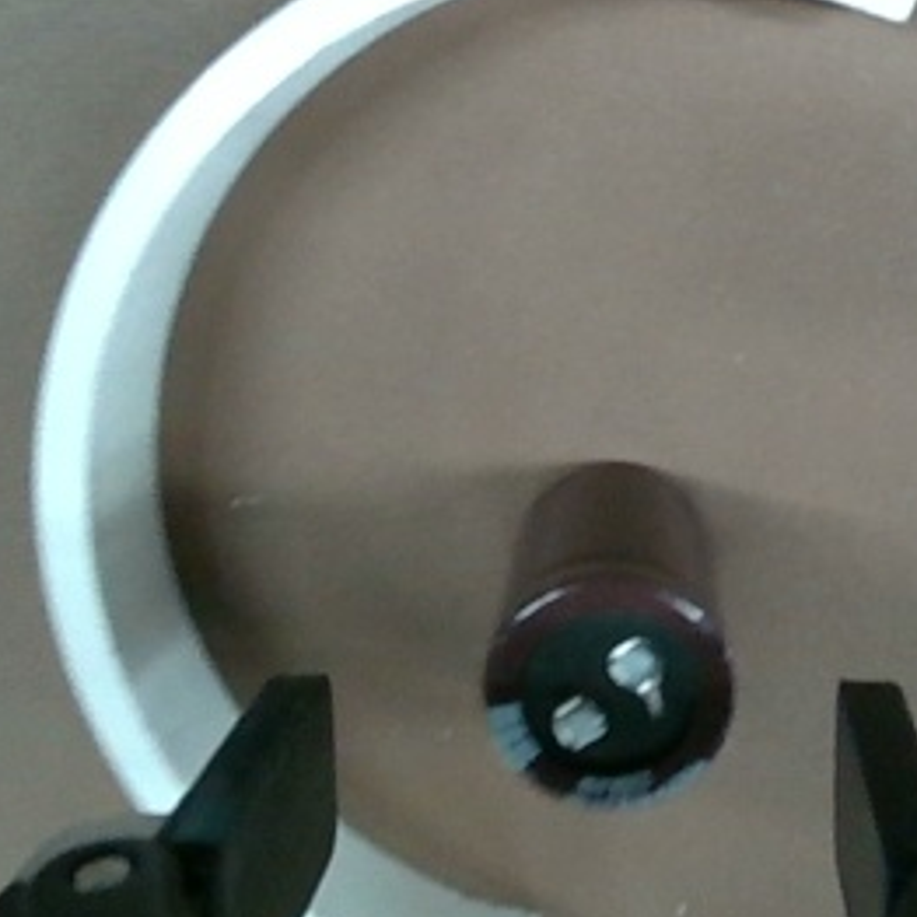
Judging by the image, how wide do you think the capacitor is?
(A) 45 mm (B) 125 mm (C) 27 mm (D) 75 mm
C
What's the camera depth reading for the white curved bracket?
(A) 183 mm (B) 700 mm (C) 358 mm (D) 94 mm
A
